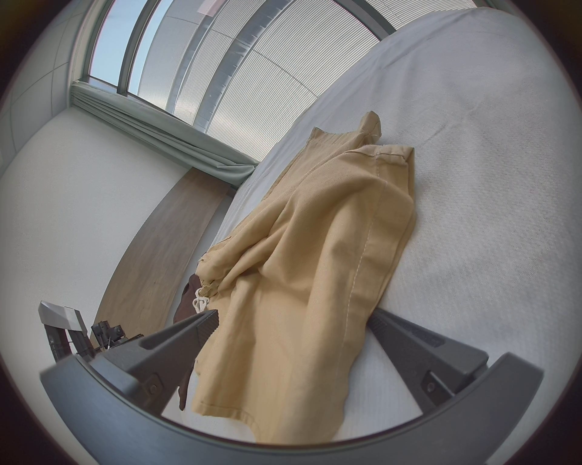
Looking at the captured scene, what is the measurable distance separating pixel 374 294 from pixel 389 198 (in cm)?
5.2

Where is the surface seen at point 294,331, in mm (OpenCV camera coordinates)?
(4, 77, 109)

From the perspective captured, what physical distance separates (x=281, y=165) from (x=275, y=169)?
36 mm

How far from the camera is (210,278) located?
0.268m

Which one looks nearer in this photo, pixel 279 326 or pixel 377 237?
pixel 377 237

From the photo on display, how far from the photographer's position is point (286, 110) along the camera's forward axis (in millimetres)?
916

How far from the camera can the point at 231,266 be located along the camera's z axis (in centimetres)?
21.7

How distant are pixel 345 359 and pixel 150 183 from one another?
1.438m

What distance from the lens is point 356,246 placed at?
0.262 feet

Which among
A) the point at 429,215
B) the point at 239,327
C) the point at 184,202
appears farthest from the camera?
the point at 184,202

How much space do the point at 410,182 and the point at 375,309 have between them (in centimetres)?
7.5

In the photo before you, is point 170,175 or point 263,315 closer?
point 263,315

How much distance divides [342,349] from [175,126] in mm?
1455

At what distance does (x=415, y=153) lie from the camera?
3.42 inches

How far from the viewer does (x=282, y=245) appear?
12.0 cm

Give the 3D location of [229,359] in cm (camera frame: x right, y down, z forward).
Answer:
(-5.8, 12.4, 12.1)

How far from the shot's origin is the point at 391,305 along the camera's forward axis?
2.58 inches

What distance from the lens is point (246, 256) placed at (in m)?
0.179

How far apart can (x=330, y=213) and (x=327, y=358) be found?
0.078 meters

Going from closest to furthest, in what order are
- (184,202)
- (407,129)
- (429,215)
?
(429,215), (407,129), (184,202)

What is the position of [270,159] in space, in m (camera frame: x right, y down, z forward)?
(-0.089, -0.345, 0.700)

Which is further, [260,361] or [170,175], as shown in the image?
[170,175]

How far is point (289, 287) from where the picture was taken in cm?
12.1
